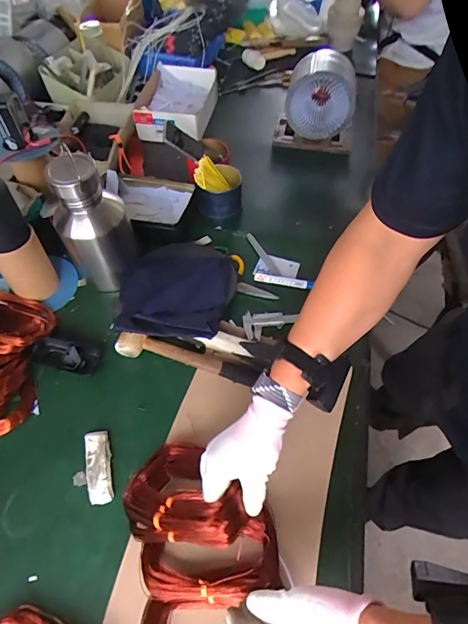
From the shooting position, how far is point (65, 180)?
586 millimetres

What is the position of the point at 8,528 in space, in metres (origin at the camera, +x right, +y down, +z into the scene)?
(-0.314, 0.302, 0.551)

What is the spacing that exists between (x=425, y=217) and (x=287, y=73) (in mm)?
1151

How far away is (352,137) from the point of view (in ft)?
3.49

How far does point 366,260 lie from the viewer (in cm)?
43.9

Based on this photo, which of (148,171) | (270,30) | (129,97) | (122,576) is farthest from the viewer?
(270,30)

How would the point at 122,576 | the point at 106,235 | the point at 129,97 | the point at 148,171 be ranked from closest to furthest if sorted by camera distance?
the point at 122,576, the point at 106,235, the point at 148,171, the point at 129,97

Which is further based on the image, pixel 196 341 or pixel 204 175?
pixel 204 175

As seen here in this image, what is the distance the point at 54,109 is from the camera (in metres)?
1.08

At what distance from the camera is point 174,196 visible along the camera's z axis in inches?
34.41

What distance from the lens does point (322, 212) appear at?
1.04 m

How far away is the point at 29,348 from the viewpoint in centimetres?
67.7

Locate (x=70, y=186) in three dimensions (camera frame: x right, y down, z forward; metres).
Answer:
(-0.242, -0.186, 0.589)

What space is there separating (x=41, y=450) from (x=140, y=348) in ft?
0.71

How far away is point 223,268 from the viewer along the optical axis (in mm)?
753

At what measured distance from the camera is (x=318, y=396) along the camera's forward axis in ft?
1.61

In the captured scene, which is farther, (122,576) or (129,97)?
(129,97)

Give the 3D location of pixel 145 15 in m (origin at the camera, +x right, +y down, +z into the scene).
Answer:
(-0.307, -1.031, 1.376)

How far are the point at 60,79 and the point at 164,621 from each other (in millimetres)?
1259

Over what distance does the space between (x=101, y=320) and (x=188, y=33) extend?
104.5 cm

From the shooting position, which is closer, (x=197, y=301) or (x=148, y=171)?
(x=197, y=301)

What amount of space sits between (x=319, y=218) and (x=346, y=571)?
2.582ft

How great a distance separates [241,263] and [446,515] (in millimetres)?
591
